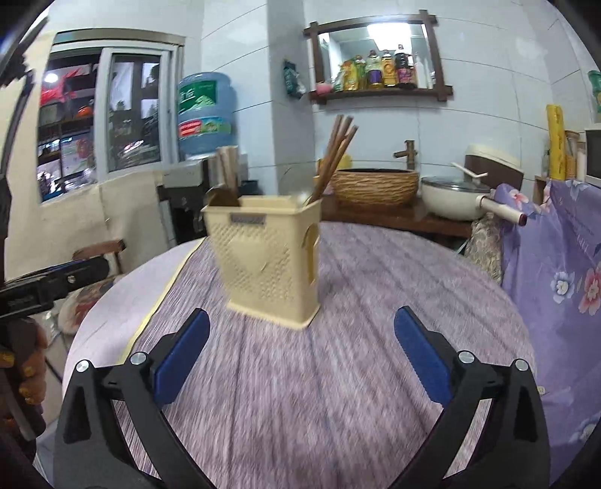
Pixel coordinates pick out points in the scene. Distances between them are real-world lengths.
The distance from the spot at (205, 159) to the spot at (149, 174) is 14.2 inches.
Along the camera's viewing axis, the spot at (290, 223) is 8.9 inches out.
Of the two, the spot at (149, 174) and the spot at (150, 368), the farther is the spot at (149, 174).
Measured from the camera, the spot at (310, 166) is 47.9 inches away.
